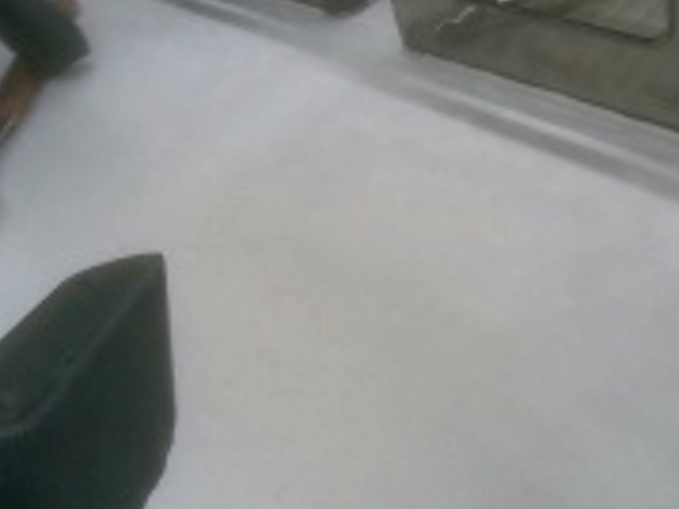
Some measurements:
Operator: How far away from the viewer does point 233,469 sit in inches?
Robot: about 8.3 inches
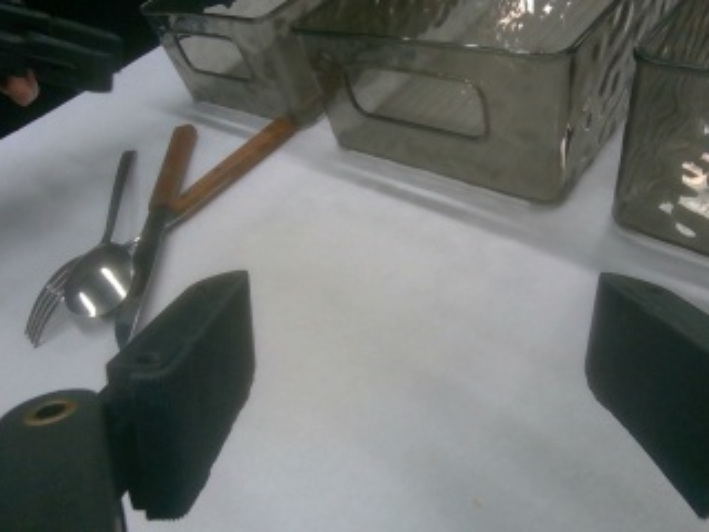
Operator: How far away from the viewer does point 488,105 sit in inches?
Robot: about 8.0 inches
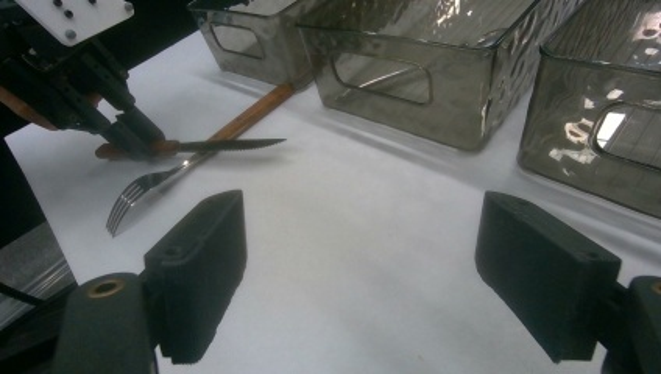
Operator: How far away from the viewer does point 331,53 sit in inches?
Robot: about 9.9 inches
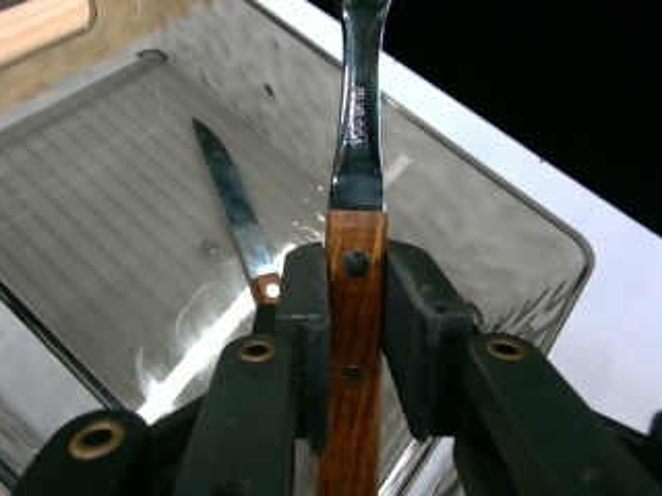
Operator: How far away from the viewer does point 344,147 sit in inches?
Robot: about 3.5 inches
